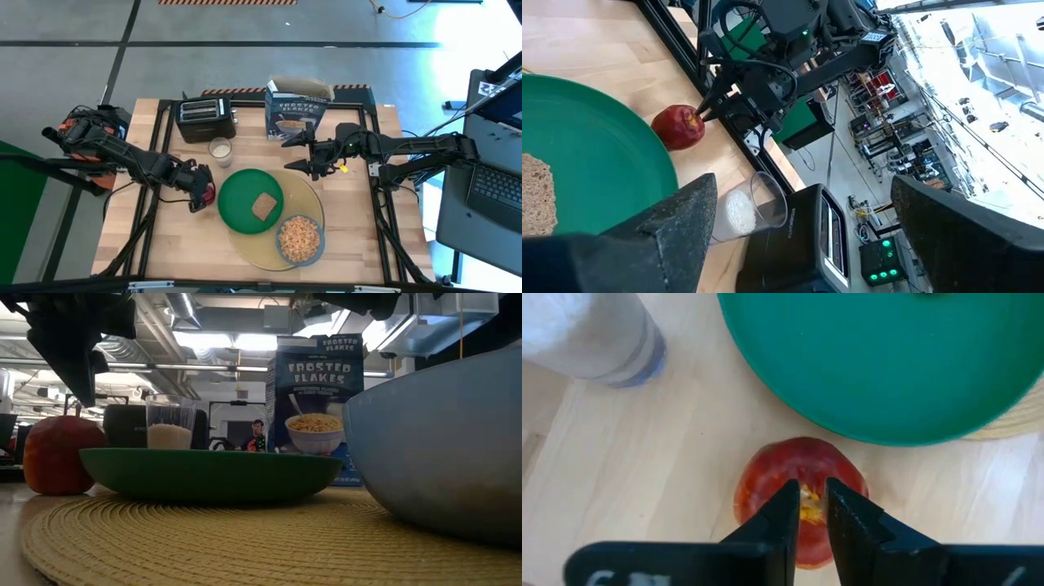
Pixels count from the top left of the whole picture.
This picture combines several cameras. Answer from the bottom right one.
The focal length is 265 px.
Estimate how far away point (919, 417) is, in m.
0.21
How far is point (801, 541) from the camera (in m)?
0.14
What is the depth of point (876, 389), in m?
0.22
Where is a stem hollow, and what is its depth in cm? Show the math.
Pixel: (809, 512)
Edges: (812, 491), (812, 524)
Size in pixels = 524 - 491 = 33 px
Actual size ≈ 1.7 cm
Distance = focal length · actual size / size in pixels = 265 · 1.7 / 33 = 13.7 cm
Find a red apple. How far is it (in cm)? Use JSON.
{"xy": [812, 465], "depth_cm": 14.6}
